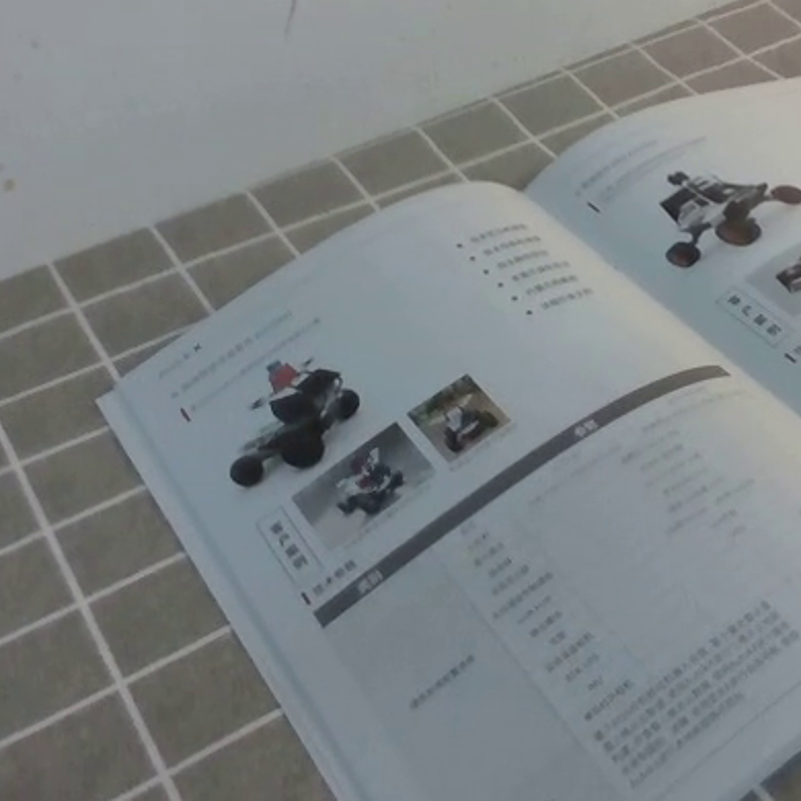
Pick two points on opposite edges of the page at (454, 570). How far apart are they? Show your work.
Actual span ~ 21.0 cm
Edge pixels: (274, 688), (747, 380)
Span in the image = sqrt((747 - 274)**2 + (688 - 380)**2) = 564 px
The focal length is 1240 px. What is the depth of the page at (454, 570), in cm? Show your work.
Depth = focal length * actual span / span in the image = 1240 * 21.0 / 564 = 46.2 cm
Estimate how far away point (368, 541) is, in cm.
44.0
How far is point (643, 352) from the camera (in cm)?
49.6
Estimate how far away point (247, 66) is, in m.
0.59
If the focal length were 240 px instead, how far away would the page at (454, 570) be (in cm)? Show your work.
Depth = focal length * actual span / span in the image = 240 * 21.0 / 564 = 8.9 cm
